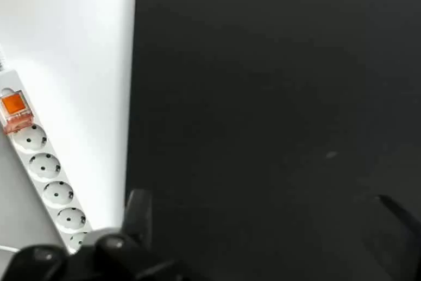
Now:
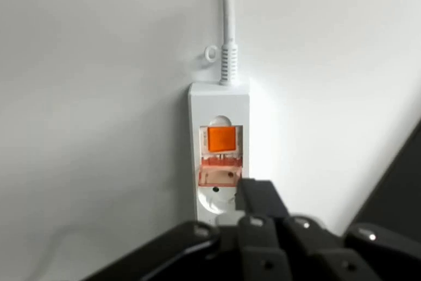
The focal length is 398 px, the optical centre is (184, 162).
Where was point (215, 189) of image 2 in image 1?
[28, 140]
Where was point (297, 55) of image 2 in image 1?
[42, 40]
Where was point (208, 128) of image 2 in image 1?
[1, 99]
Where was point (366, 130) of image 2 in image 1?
[105, 72]
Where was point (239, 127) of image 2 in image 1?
[20, 91]
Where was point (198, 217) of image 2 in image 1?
[24, 161]
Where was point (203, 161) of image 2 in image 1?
[8, 121]
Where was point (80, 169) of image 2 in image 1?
out of view
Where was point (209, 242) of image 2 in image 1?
on the gripper
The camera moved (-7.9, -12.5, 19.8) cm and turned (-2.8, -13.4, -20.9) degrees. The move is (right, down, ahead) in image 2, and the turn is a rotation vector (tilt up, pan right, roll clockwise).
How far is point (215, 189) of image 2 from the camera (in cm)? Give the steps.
Match in image 1: (28, 140)
Lens distortion: small
Corrected for the turn = (28, 140) rotated by (2.8, 13.4, 20.9) degrees = (146, 87)
Shift in y = 87 − 189 = -102 px
Pixels from centre = 87 − 162 = -75 px
Depth = (focal length × move down − pixels from centre × move ahead) / shift = (398 × (-12.5) − (-75) × 19.8) / (-102) = (-4975 − (-1485)) / (-102) = -3490 / (-102) = 34.2 cm
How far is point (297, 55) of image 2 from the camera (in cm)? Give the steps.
Match in image 1: (42, 40)
Lens distortion: small
Corrected for the turn = (42, 40) rotated by (2.8, 13.4, 20.9) degrees = (191, -1)
Shift in x = 191 − 297 = -106 px
Pixels from centre = 191 − 184 = 7 px
Depth = (focal length × move right − pixels from centre × move ahead) / shift = (398 × (-7.9) − 7 × 19.8) / (-106) = (-3144.2 − 138.6) / (-106) = -3282.8 / (-106) = 31.0 cm
